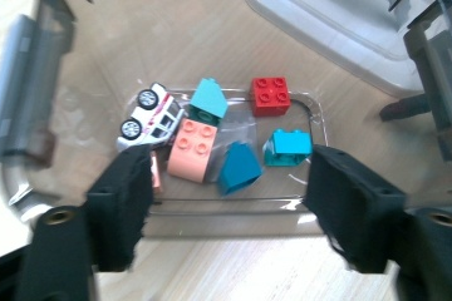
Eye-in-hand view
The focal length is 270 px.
<question>If the arm slides the red block near (270, 95) to the left in the image, does that move it away from or toward the toy car near (150, 117)?</question>
<answer>Toward</answer>
<question>If I crop a thin strip at a time from the left side, which of the toy car near (150, 117) or the red block near (270, 95) stays in the picture longer?</question>
<answer>The red block</answer>
